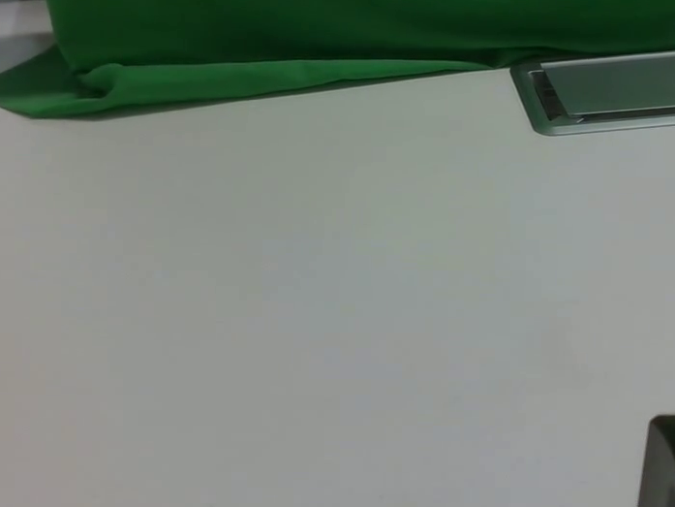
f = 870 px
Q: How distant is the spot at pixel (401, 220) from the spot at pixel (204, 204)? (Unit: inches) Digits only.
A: 4.6
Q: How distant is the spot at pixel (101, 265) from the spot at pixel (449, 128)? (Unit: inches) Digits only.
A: 8.9
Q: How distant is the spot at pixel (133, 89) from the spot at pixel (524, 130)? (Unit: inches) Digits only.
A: 10.5
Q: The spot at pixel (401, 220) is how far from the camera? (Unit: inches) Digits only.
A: 18.2
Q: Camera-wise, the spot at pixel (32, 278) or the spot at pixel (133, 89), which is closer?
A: spot at pixel (32, 278)
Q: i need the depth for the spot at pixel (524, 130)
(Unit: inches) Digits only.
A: 20.8
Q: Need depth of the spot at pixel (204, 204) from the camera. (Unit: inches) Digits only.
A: 19.8
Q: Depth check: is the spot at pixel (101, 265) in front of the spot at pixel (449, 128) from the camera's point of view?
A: Yep
